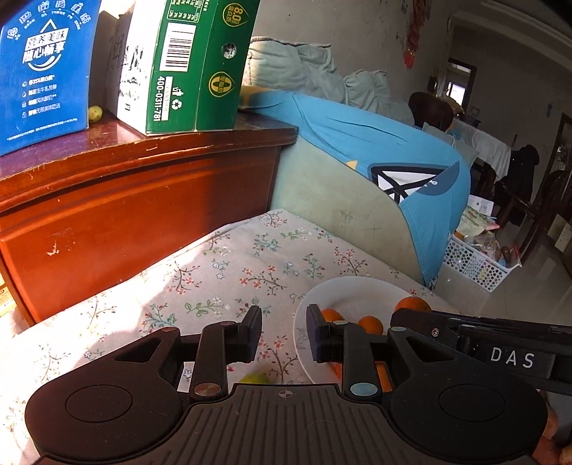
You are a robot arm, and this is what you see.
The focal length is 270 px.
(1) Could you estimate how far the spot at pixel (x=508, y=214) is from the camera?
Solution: 56.5 inches
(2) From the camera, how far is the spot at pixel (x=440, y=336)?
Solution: 4.7 inches
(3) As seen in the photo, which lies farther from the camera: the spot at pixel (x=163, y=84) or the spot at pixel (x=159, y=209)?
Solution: the spot at pixel (x=159, y=209)
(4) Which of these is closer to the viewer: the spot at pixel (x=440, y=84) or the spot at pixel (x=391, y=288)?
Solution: the spot at pixel (x=391, y=288)
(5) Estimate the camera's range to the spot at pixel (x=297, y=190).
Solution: 18.7 inches
